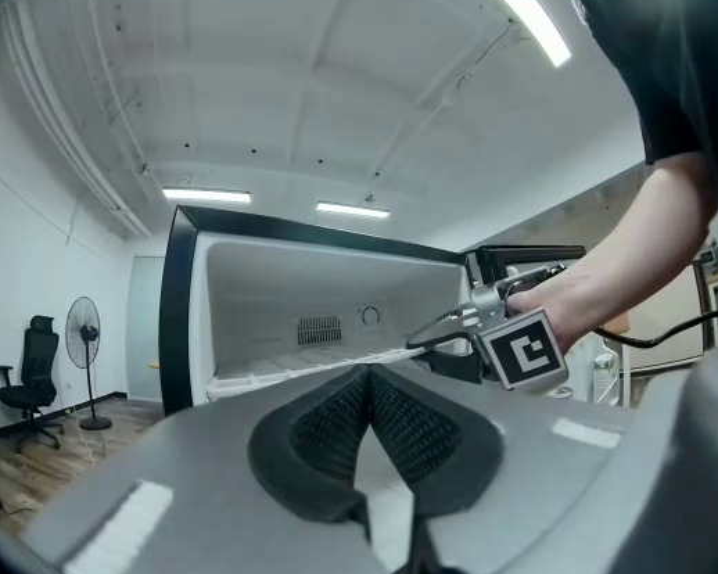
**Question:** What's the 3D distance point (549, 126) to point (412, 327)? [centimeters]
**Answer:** ~349.8 cm

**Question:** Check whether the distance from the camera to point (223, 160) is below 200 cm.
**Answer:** nope

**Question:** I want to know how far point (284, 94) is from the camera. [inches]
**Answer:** ~76.6 in

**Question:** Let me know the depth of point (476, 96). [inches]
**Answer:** ~71.3 in

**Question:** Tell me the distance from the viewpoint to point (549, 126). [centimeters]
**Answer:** ~166.4 cm

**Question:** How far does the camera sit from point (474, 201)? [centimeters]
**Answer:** ~323.5 cm

